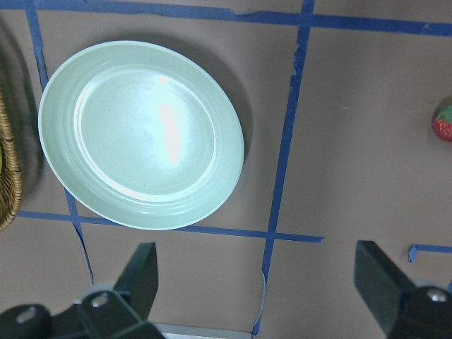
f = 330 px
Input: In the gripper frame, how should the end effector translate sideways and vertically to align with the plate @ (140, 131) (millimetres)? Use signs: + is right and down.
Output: (-106, -40)
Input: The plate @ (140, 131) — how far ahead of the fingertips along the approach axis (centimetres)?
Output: 17.8
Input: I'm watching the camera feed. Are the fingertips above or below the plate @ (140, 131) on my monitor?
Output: below
